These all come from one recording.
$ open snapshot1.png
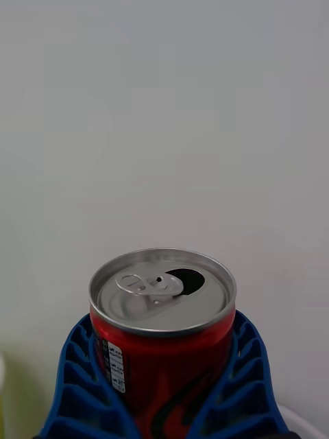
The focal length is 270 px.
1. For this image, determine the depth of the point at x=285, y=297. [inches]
7.8
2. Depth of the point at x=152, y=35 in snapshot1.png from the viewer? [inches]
7.7
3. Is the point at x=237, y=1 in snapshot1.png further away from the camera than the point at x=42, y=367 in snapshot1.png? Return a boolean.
false
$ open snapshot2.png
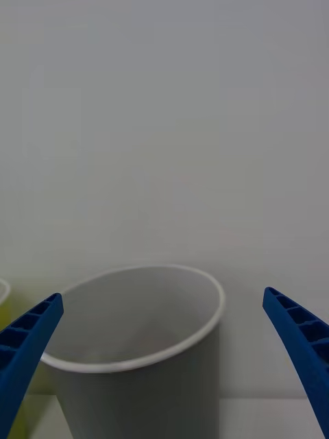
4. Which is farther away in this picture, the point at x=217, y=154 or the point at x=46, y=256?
point at x=46, y=256
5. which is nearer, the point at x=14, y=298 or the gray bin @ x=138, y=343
gray bin @ x=138, y=343
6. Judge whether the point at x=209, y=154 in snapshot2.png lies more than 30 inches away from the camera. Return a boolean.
false
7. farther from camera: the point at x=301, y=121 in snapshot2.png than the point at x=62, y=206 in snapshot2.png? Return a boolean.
false
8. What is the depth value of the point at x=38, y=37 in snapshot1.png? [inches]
8.5
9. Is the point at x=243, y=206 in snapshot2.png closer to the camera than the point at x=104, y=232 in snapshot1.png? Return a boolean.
false
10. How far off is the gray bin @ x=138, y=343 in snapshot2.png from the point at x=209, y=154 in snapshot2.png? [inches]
10.8
